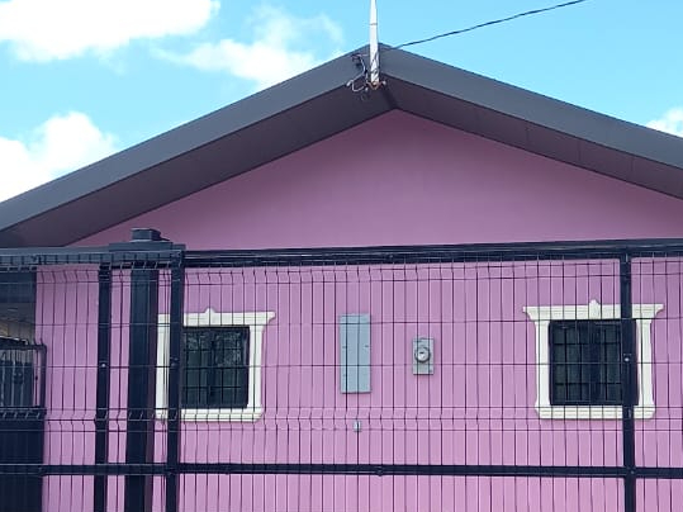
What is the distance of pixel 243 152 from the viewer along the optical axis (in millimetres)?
12283

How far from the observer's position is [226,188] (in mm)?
12987

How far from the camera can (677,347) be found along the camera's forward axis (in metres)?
9.94

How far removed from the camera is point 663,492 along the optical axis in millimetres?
9023

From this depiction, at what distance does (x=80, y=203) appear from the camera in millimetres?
12065

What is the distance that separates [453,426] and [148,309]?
4.51 metres

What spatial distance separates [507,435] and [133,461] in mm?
6349

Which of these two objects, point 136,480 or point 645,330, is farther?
point 645,330

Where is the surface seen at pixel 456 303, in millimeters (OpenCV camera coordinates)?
(1112, 458, 9898)

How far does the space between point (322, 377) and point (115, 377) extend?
18.3 ft

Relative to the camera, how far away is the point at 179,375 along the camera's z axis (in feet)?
16.7

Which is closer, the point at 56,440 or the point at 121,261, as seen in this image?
the point at 121,261

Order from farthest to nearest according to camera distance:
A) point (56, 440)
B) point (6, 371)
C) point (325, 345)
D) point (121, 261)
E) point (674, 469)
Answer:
point (325, 345)
point (56, 440)
point (6, 371)
point (121, 261)
point (674, 469)

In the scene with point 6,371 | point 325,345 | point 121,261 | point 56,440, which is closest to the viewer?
point 121,261

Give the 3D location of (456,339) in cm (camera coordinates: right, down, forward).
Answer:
(114, 82, 1010)

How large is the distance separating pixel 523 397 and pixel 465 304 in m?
1.61

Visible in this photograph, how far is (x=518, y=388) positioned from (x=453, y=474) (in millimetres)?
6405

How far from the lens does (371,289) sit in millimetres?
10598

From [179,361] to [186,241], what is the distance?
7980 millimetres

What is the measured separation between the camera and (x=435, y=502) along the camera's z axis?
34.1 feet

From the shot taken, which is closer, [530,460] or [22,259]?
[22,259]

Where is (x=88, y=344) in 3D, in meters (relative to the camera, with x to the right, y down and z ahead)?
(-1.44, 0.51, 5.98)

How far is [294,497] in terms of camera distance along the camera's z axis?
897cm
